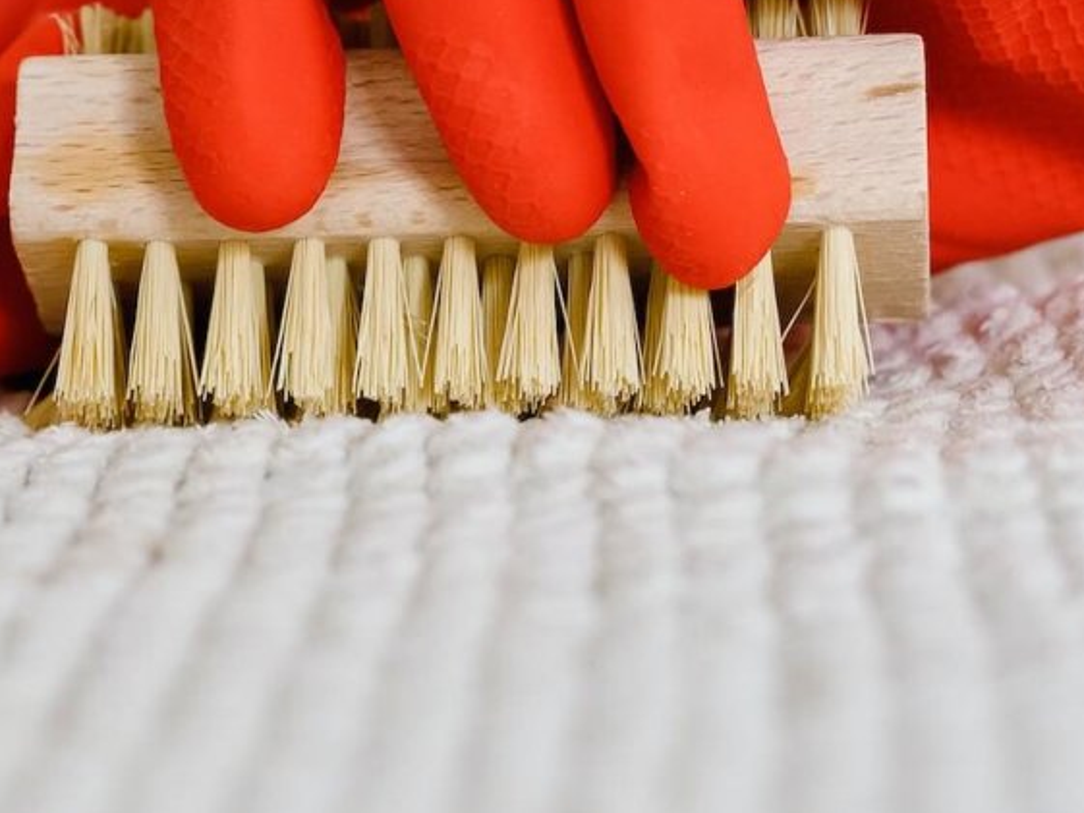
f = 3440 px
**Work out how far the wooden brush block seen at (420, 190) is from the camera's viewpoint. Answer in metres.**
0.352 metres

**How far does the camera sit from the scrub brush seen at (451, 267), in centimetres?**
35.4 centimetres

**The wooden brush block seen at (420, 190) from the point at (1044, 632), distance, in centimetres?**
9.0 centimetres

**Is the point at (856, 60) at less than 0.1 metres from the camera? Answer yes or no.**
no

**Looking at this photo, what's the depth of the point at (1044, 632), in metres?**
0.287 metres

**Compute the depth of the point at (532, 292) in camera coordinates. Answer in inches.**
13.8 inches

